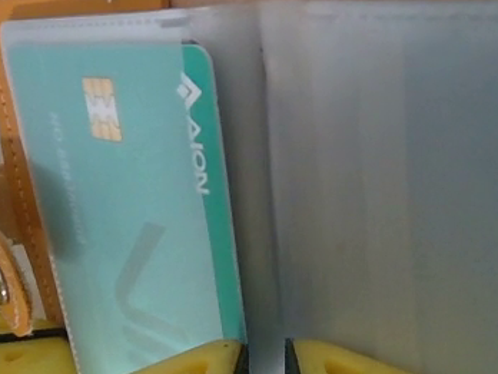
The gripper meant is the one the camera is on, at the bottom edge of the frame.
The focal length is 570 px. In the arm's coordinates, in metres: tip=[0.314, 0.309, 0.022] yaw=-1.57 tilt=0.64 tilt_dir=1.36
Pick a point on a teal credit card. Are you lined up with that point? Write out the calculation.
Teal credit card: pixel (143, 218)
Where the gripper would land if lowered vertically: (269, 365)
Gap right in the image ~ -0.023 m
Gap up in the image ~ 0.023 m
Image right, in the arm's axes = (cos(yaw), sin(yaw)) = (cos(-1.57), sin(-1.57)) = (0.001, -1.000)
Image up, in the arm's axes = (-sin(yaw), cos(yaw)) = (1.000, 0.001)
Move = gap right * image right + gap up * image up = -0.023 * (0.001, -1.000) + 0.023 * (1.000, 0.001) = (0.023, 0.023) m
New position = tip + move = (0.314, 0.309) + (0.023, 0.023) = (0.337, 0.332) m
Distance to move = sqrt(0.023**2 + 0.023**2) = 0.033 m
Lined up (within 0.02 m)? 0.033 >= 0.02, so no
